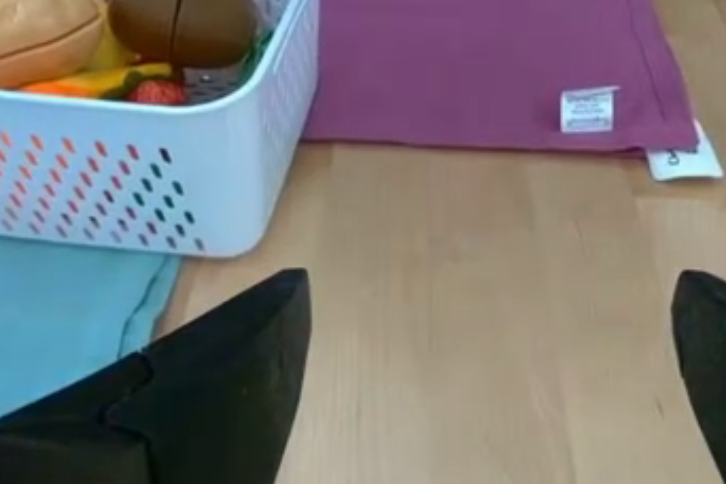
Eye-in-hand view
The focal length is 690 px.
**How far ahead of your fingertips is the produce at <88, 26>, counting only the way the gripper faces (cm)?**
18.9

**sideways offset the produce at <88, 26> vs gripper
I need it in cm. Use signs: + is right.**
-15.3

